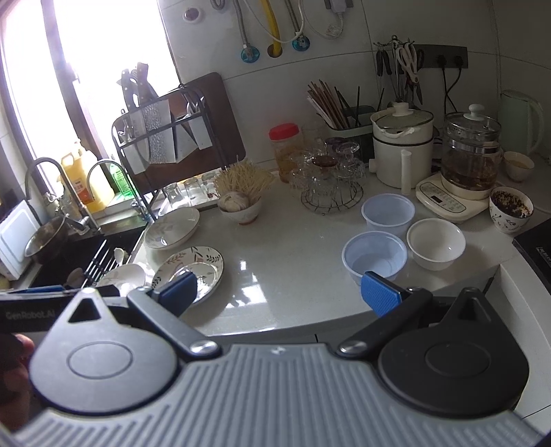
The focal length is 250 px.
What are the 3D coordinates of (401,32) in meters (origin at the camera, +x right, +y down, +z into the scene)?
(0.405, -0.593, 0.616)

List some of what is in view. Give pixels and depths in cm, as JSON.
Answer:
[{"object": "kettle", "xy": [470, 151], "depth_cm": 42.6}]

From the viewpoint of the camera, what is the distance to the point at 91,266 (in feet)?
2.365

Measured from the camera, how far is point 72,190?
77.0 cm

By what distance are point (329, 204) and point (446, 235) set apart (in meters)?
0.307

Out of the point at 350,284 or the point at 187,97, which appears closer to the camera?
the point at 350,284

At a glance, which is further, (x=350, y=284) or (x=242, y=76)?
(x=242, y=76)

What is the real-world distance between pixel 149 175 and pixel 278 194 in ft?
1.450

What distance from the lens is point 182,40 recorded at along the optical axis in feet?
2.033

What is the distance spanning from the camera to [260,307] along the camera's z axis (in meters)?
0.447

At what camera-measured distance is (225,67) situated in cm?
68.6

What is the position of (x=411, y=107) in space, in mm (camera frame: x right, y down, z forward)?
(402, -317, 659)

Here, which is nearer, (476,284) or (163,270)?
(476,284)

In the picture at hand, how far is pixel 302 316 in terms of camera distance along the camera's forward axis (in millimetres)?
412

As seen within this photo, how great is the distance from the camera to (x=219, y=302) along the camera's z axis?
1.567 feet

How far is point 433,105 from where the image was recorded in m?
0.754

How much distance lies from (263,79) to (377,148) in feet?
1.321

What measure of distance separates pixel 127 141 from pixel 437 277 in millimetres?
835
